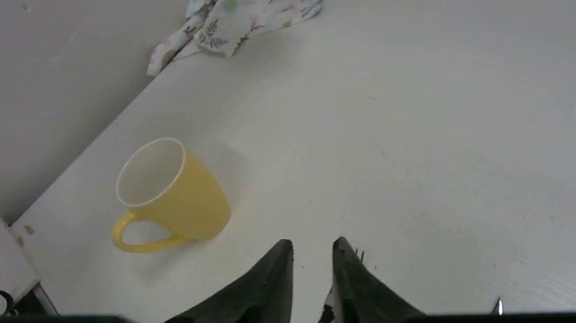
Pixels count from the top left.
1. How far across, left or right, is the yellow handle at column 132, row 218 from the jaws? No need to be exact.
18 centimeters left, more or less.
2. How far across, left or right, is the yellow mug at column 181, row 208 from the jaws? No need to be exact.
13 centimeters left, more or less.
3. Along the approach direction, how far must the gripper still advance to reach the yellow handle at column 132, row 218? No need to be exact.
Estimated 15 centimeters.
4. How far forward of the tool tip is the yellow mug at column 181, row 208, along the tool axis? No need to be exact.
16 centimeters from the fingertips.
